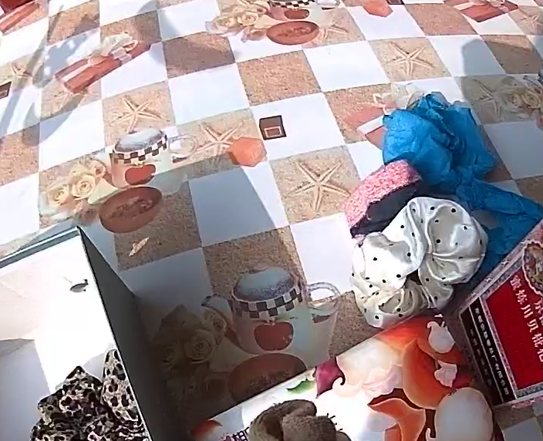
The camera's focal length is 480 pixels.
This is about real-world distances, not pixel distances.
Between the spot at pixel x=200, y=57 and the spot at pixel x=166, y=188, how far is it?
Approx. 0.158m.
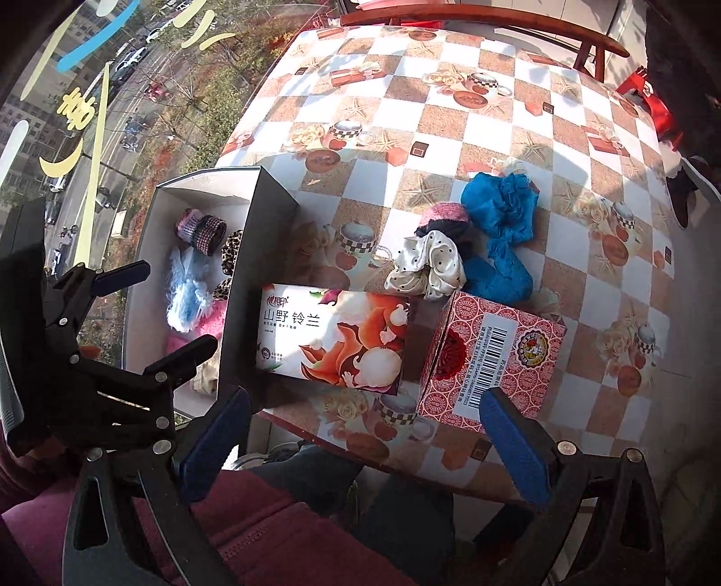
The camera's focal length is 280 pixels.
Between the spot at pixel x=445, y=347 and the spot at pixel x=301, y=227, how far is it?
Approx. 0.262m.
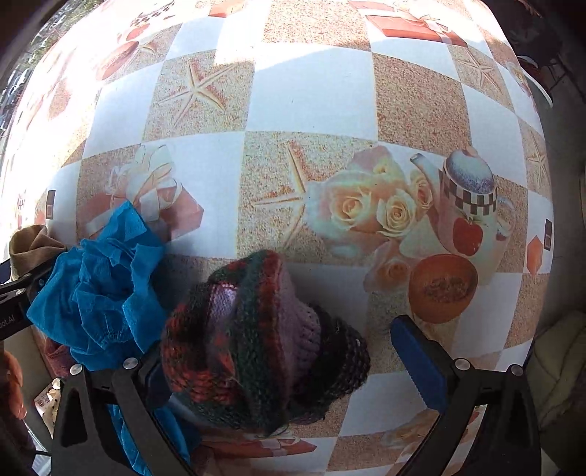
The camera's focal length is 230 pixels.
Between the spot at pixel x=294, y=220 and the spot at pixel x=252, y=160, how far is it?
Approx. 0.035m.
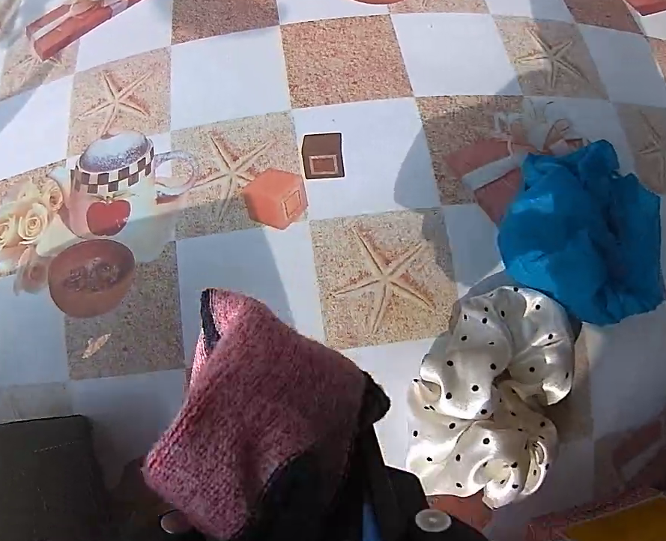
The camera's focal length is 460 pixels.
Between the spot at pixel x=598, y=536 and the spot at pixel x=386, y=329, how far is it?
Approx. 0.139m.
